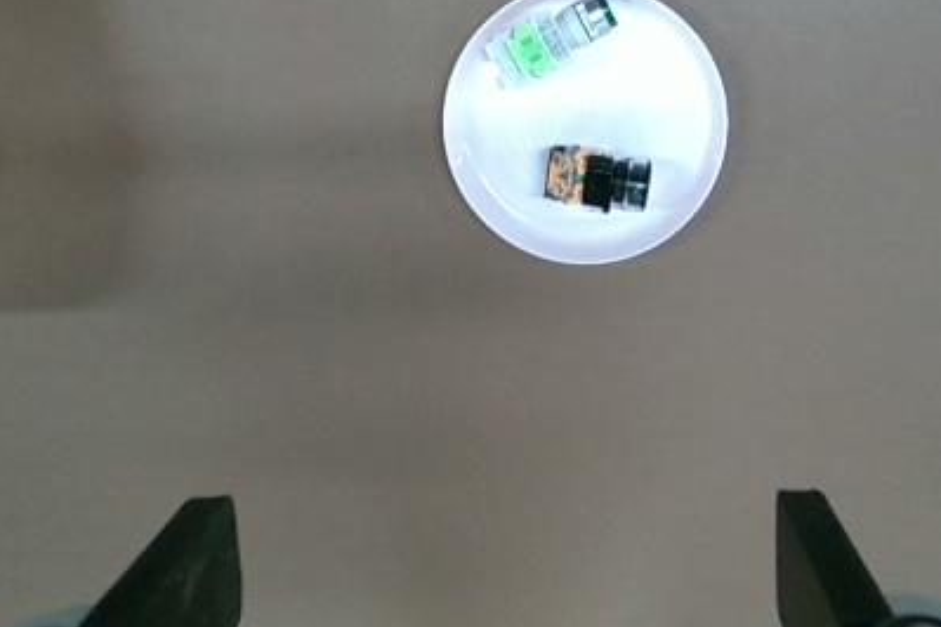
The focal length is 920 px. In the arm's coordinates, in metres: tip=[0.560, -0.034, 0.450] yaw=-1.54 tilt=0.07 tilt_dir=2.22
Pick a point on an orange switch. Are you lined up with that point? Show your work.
Orange switch: pixel (595, 177)
Going straight down, the gripper lands at: (583, 163)
Gap right in the picture ≈ 0.008 m
Gap up in the picture ≈ -0.009 m
Picture right, in the arm's axes = (cos(yaw), sin(yaw)) = (cos(-1.54), sin(-1.54)) = (0.031, -1.000)
Picture up, in the arm's axes = (-sin(yaw), cos(yaw)) = (1.000, 0.031)
Move = gap right × picture right + gap up × picture up = 0.008 × (0.031, -1.000) + (-0.009) × (1.000, 0.031) = (-0.009, -0.008) m
New position = tip + move = (0.560, -0.034) + (-0.009, -0.008) = (0.551, -0.042) m
Distance to move = √((-0.009)² + (-0.008)²) = 0.012 m
Lined up (within 0.02 m)? 0.012 < 0.02, so yes
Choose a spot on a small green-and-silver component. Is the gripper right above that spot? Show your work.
Small green-and-silver component: pixel (555, 38)
Going straight down, the gripper lands at: (583, 163)
Gap right in the picture ≈ -0.018 m
Gap up in the picture ≈ 0.081 m
Picture right, in the arm's axes = (cos(yaw), sin(yaw)) = (cos(-1.54), sin(-1.54)) = (0.031, -1.000)
Picture up, in the arm's axes = (-sin(yaw), cos(yaw)) = (1.000, 0.031)
Move = gap right × picture right + gap up × picture up = -0.018 × (0.031, -1.000) + 0.081 × (1.000, 0.031) = (0.080, 0.021) m
New position = tip + move = (0.560, -0.034) + (0.080, 0.021) = (0.640, -0.013) m
Distance to move = √(0.080² + 0.021²) = 0.083 m
Lined up (within 0.02 m)? 0.083 ≥ 0.02, so no
